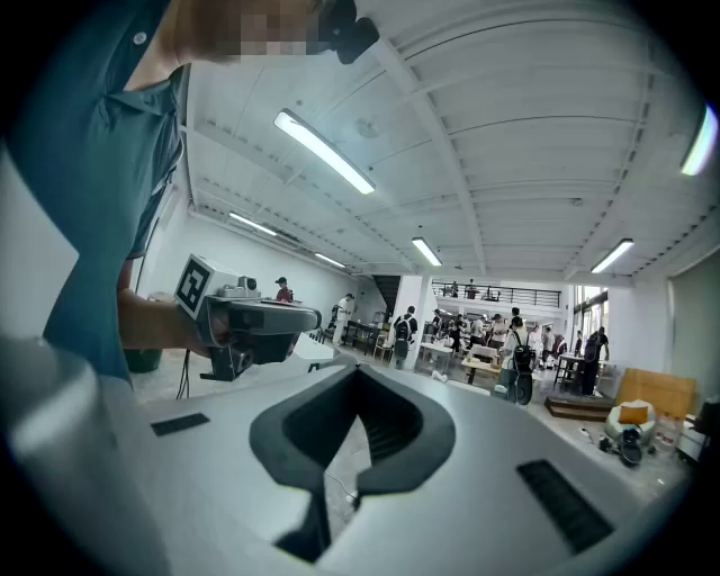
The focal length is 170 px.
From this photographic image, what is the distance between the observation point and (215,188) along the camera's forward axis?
250.1 cm

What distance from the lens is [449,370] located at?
3.67 metres

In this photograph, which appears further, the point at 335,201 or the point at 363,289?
the point at 363,289

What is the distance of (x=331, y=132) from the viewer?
1329 mm

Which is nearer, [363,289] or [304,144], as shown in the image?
[304,144]

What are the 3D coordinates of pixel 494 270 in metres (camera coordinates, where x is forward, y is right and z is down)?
(3.390, 3.149, -0.328)

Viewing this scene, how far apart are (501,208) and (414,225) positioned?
138.0 centimetres

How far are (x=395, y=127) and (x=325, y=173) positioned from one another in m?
1.12

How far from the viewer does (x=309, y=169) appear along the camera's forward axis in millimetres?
1929

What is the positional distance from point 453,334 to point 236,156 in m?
6.02

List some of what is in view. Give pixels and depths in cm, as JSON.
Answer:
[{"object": "railed mezzanine", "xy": [507, 296], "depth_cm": 521.8}]

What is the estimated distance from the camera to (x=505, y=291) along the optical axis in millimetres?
5282

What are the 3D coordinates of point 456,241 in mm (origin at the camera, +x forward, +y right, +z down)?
(2904, 1799, -814)

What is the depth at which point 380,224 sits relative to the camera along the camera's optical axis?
9.906 feet

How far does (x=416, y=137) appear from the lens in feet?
3.99

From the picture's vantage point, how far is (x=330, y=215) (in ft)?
10.23

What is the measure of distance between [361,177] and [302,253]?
11.958ft
